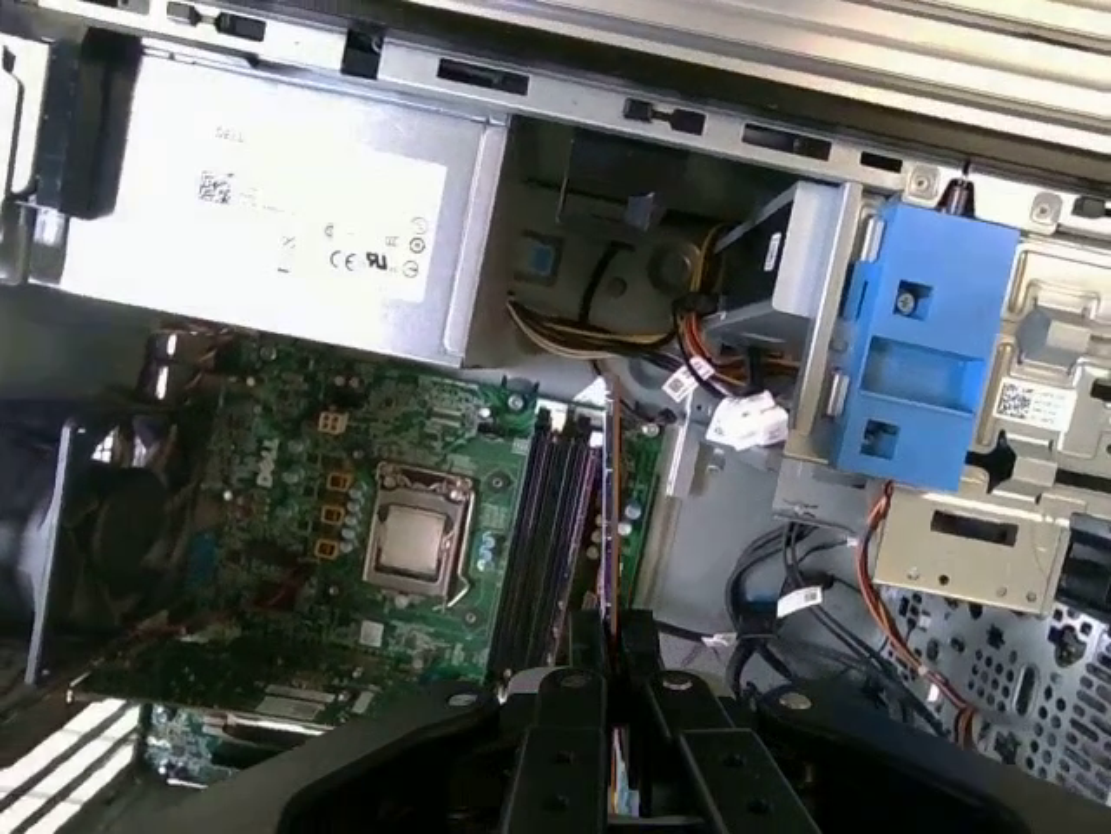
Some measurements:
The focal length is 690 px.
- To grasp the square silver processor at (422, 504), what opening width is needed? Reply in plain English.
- 49 mm or so.
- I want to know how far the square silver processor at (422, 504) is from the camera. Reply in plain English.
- I'd say 362 mm.
